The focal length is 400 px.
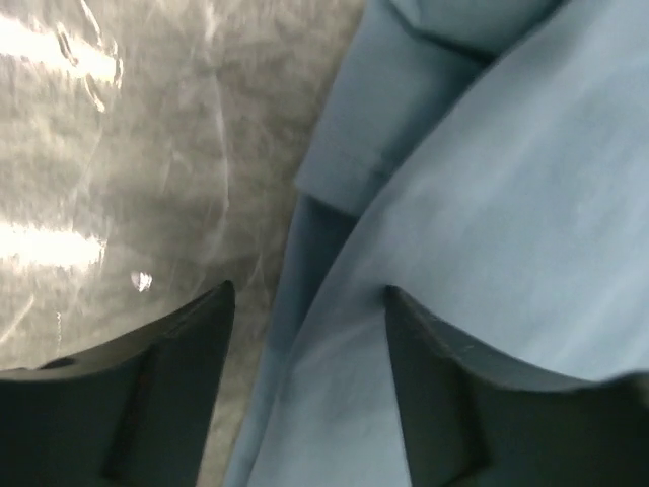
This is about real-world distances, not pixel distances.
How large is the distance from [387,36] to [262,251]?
86 mm

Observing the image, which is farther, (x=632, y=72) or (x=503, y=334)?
(x=503, y=334)

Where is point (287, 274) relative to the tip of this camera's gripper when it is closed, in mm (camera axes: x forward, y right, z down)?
(6, -8, -7)

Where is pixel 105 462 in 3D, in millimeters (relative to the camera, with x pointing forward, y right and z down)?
(70, -38, 38)

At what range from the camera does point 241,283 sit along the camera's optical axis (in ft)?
0.503

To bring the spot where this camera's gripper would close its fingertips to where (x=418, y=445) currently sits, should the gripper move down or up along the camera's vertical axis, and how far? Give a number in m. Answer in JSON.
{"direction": "down", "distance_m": 0.032}

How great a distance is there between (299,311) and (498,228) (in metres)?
0.086

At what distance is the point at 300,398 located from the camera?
169 millimetres

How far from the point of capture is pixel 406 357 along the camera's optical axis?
113mm

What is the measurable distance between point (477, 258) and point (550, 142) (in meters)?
0.051

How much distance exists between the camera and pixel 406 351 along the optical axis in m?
0.113

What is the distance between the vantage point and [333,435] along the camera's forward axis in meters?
0.178

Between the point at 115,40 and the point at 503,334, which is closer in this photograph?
the point at 115,40

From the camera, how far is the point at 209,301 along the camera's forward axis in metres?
0.124

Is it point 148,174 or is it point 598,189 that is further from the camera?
point 598,189

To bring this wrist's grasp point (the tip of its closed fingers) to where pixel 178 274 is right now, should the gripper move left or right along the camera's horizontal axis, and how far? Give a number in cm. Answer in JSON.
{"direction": "left", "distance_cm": 4.7}

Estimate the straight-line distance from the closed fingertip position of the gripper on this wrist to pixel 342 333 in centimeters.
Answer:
2.5

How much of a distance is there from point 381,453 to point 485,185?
13.5cm

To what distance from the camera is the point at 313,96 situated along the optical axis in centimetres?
13.8

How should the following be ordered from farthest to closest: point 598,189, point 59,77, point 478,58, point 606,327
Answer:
point 606,327 → point 598,189 → point 478,58 → point 59,77

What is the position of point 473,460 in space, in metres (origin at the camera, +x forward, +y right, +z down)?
(0.066, 0.025, 0.036)

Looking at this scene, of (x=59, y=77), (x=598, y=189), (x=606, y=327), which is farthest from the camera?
(x=606, y=327)

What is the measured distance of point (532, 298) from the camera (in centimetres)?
17.4

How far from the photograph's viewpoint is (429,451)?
88 millimetres

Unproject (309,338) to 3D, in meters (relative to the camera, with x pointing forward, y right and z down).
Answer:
(0.159, -0.005, 0.037)

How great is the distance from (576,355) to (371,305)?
0.120 m
